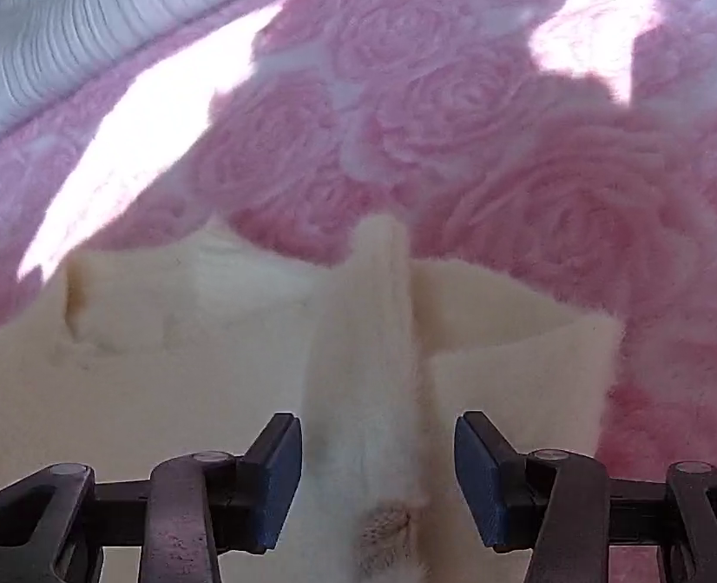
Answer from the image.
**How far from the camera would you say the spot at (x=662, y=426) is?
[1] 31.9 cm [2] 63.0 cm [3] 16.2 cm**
3

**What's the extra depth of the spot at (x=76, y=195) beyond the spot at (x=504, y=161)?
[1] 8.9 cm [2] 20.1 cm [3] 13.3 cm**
2

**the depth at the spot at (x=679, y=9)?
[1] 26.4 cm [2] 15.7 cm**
1

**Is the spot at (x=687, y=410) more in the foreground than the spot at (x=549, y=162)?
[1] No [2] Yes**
2

